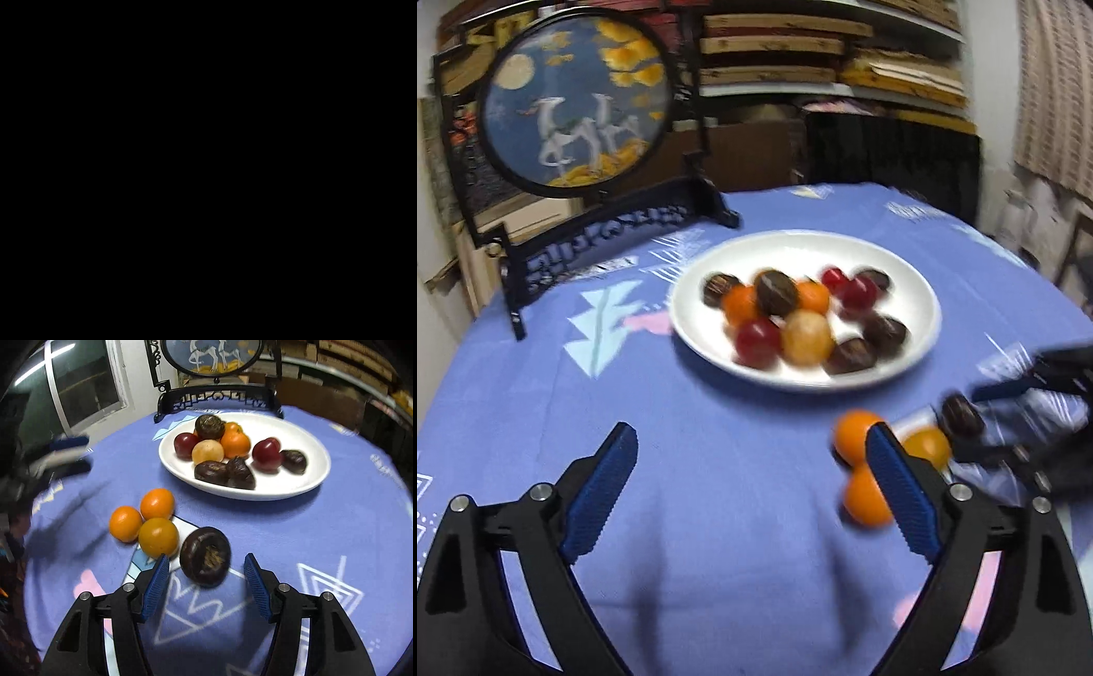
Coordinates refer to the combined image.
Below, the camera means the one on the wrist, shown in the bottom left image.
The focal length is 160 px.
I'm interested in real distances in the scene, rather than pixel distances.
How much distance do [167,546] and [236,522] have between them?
0.237 ft

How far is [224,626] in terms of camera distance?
99 mm

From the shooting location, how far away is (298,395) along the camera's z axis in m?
0.71

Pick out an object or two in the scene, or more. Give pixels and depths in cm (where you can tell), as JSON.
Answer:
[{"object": "white plate", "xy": [305, 449], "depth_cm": 21.3}, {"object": "window", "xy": [82, 384]}, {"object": "black-framed round deer screen", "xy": [214, 355]}]

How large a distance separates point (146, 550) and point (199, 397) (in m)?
0.49

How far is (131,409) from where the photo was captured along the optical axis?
3.379 ft

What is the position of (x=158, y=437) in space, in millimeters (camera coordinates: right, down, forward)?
(-114, -183, 325)

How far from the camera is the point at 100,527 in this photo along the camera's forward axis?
0.564 ft

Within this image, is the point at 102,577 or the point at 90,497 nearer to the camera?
the point at 102,577

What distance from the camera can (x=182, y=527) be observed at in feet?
0.53

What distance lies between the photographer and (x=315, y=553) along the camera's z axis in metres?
0.12

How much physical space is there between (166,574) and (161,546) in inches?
0.92

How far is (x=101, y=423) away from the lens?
90.3 cm

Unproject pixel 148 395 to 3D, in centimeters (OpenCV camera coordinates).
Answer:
(-52.6, -105.9, 102.8)

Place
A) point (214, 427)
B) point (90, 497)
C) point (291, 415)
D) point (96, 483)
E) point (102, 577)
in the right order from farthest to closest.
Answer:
point (291, 415)
point (96, 483)
point (90, 497)
point (214, 427)
point (102, 577)

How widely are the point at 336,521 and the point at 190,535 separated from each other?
0.547 feet

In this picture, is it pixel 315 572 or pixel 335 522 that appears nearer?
pixel 315 572

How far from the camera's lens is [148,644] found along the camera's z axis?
3.54 inches
